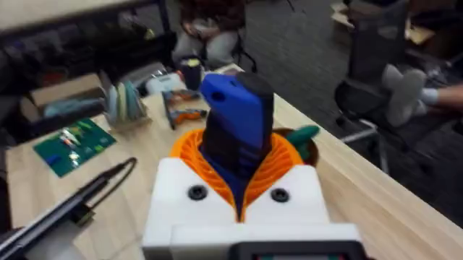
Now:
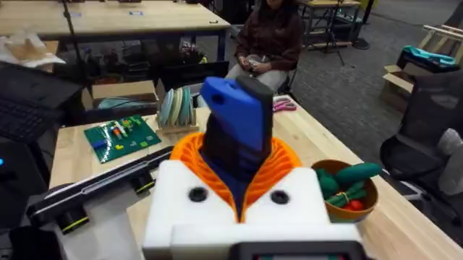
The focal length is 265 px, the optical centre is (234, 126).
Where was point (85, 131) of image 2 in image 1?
[35, 148]
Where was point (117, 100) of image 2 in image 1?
[64, 102]
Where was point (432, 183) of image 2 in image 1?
[381, 118]
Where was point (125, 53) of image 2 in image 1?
[63, 40]
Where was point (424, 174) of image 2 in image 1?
[373, 111]
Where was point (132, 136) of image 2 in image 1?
[85, 142]
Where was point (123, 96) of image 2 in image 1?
[69, 96]
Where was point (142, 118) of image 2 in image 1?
[92, 120]
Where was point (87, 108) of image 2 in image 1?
[32, 119]
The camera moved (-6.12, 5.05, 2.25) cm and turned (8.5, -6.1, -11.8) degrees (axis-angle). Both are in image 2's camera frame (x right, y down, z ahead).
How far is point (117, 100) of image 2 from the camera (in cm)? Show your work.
In image 1: (64, 102)
Lens distortion: small
Without the rotation = (64, 102) rotated by (-8.5, 6.1, 11.8) degrees = (107, 112)
Shift in y = 112 - 100 = 12 px
Pixels from centre = 112 - 126 = -14 px
Depth = (focal length × move down - pixels from centre × move ahead) / shift = (265 × 5.05 - (-14) × 2.25) / 12 = (1338.25 - (-31.5)) / 12 = 1369.75 / 12 = 114.1 cm
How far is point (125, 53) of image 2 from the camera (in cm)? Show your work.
In image 1: (63, 40)
Lens distortion: small
Without the rotation = (63, 40) rotated by (-8.5, 6.1, 11.8) degrees = (121, 58)
Shift in y = 58 - 53 = 5 px, too small to triangulate
Depth ≈ 299.4 cm
